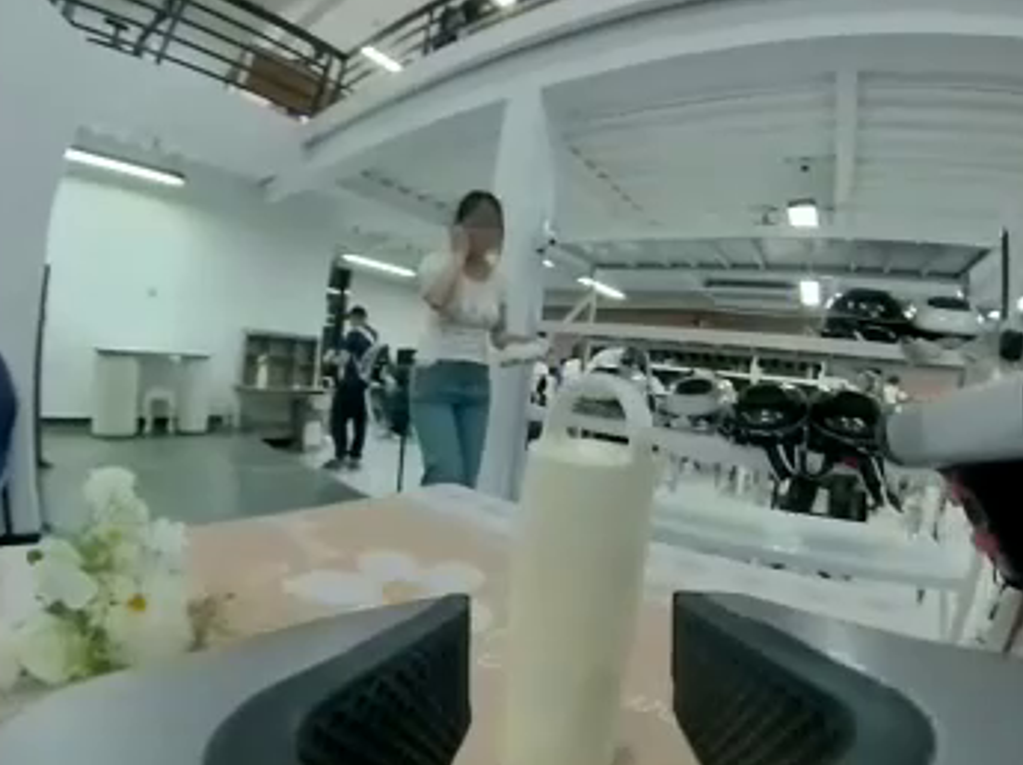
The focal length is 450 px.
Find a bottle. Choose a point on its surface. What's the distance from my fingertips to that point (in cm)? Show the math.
Where the fingertips would meet: at (607, 583), depth ≈ 11.0 cm
Bottle: at (567, 618), depth ≈ 17.7 cm
Forward = object depth - fingertip depth = 17.7 - 11.0 = 6.7 cm
Right of the fingertips ≈ -1.2 cm
Down from the fingertips ≈ 4.9 cm
Total distance = sqrt(forward^2 + right^2 + down^2) = sqrt(6.7^2 + (-1.2)^2 + 4.9^2) = 8.4 cm
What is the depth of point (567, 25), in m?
1.924
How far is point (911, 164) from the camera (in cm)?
246.0
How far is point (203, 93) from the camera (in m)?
2.634
